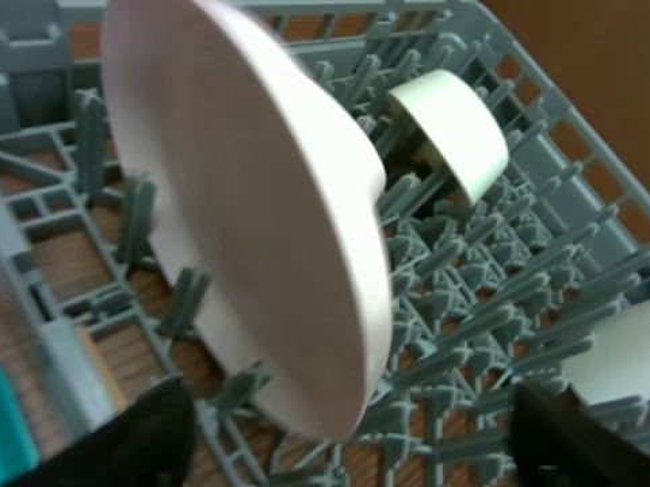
depth of the spot at <467, 95> approx. 31.7 centimeters
Identify whichever of the spot at <415, 146> and the spot at <69, 217> lies farther from the camera. the spot at <415, 146>
what is distance of the spot at <501, 287> to the camera approx. 38.4 centimeters
Checking: how far is the spot at <61, 186> from my camera right now? approx. 27.3 centimeters
